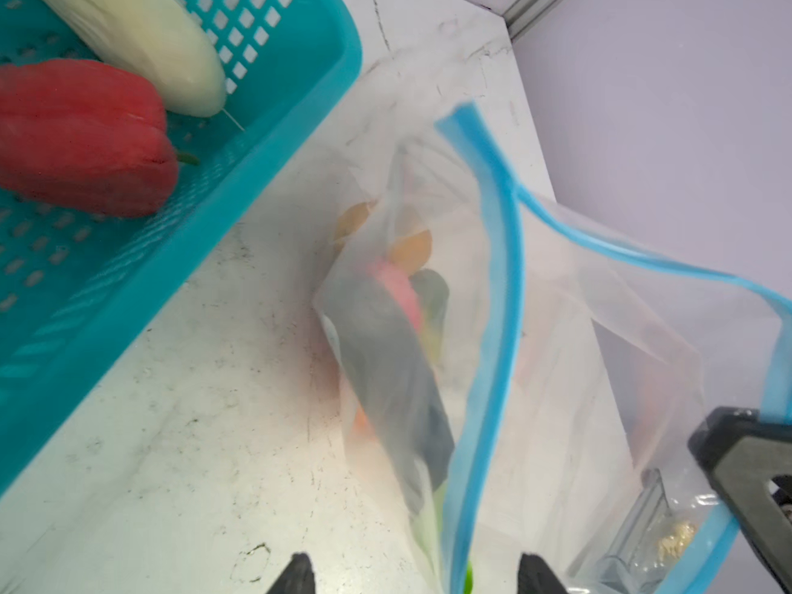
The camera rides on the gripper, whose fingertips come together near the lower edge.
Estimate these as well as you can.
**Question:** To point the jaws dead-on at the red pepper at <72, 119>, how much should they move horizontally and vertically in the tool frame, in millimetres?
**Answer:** Shift 153 millimetres left and 91 millimetres up.

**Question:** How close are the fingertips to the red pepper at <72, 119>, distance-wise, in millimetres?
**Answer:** My estimate: 229 millimetres.

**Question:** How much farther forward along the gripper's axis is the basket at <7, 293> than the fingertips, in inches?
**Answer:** Still 5.1 inches.

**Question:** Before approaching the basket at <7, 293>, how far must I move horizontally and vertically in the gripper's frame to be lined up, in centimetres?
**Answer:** Go 20.0 centimetres left and 2.1 centimetres up.

